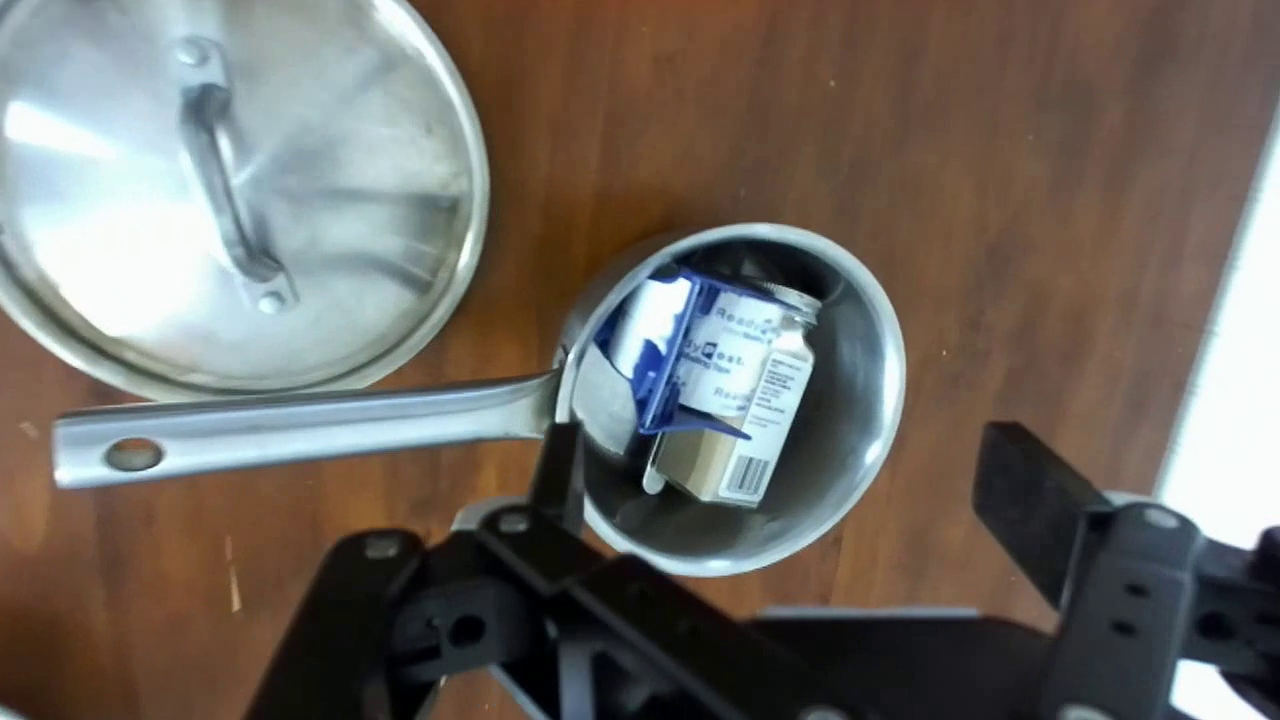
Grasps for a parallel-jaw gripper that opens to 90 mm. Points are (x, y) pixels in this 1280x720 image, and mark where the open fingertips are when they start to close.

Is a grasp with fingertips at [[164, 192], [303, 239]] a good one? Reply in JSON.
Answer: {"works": true}

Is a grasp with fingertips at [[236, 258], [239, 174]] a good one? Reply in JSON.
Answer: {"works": false, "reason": "too_narrow"}

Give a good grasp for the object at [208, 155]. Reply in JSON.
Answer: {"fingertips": [[193, 228], [281, 206]]}

